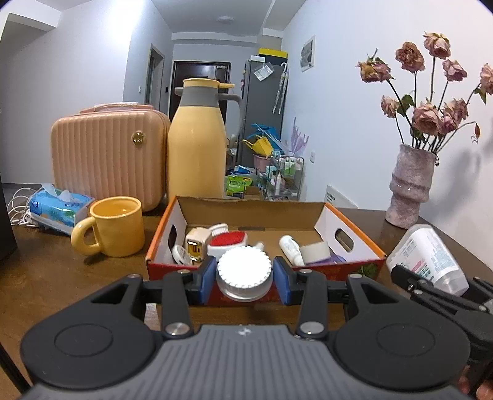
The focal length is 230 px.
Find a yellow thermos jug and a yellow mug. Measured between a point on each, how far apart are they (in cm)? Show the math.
Yellow thermos jug: pixel (197, 141), depth ≈ 46.1 cm
Yellow mug: pixel (115, 220), depth ≈ 32.0 cm
Offset in the image plane ≈ 18.8 cm
Depth offset = 46.1 − 32.0 = 14.1 cm
Distance = √(offset in the image plane² + depth offset²) = √(18.8² + 14.1²) = 23.5 cm
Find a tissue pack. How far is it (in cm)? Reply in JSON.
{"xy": [50, 211], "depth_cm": 34.0}
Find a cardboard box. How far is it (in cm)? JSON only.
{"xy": [310, 222], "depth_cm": 50.8}
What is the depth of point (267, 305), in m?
0.29
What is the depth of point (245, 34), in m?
3.53
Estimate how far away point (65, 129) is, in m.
0.39
